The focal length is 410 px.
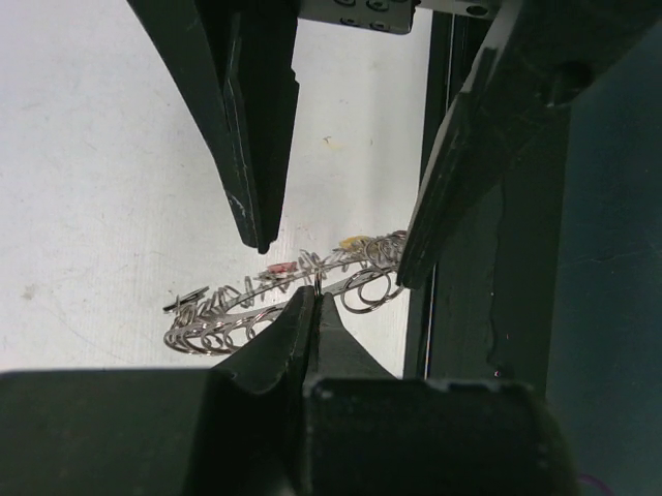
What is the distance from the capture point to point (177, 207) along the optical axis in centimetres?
46.2

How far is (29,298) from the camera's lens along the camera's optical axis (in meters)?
0.469

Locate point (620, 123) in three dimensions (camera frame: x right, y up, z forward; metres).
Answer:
(0.325, 0.144, 0.448)

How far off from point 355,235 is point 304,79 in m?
0.184

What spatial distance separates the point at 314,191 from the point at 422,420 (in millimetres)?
435

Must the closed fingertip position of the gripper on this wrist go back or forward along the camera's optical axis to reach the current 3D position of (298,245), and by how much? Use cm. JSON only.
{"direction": "forward", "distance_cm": 31.0}

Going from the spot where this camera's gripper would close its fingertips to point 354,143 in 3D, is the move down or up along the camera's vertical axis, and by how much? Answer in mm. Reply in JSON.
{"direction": "up", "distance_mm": 140}

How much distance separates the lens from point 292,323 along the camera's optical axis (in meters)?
0.106

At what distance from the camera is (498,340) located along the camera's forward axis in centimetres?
45.6

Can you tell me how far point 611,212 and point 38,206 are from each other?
65.4 centimetres

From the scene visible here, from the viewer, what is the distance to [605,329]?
45.5 cm

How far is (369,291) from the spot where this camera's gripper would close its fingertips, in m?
0.315

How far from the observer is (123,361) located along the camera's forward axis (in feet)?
1.536

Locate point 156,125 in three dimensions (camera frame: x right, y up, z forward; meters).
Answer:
(-0.196, 0.145, 0.460)

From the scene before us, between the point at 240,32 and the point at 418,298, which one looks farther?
the point at 418,298

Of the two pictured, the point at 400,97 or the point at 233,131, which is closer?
the point at 233,131

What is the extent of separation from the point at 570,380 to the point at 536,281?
0.396 ft

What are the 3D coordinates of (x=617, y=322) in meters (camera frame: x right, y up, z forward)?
(0.326, -0.079, 0.454)

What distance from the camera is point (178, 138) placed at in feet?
1.510

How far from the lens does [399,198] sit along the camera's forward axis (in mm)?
457

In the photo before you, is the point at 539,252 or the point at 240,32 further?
the point at 539,252

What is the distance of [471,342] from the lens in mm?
457

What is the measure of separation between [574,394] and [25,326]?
639 millimetres

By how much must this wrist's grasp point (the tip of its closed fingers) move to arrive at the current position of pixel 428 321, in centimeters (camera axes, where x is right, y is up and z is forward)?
(11.8, -6.1, 31.0)

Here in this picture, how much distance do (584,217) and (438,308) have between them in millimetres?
194
